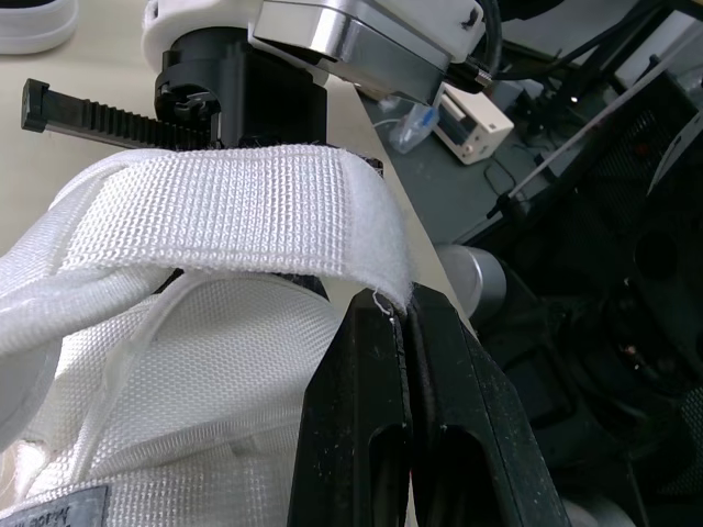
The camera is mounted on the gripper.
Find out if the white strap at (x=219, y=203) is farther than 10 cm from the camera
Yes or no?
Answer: No.
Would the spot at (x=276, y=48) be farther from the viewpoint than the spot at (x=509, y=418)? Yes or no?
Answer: Yes.
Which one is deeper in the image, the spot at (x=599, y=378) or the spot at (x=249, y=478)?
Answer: The spot at (x=599, y=378), it's more distant.
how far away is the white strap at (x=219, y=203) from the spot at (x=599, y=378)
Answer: I'd say 33.0 cm.
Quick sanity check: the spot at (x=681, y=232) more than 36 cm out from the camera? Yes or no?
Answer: No.
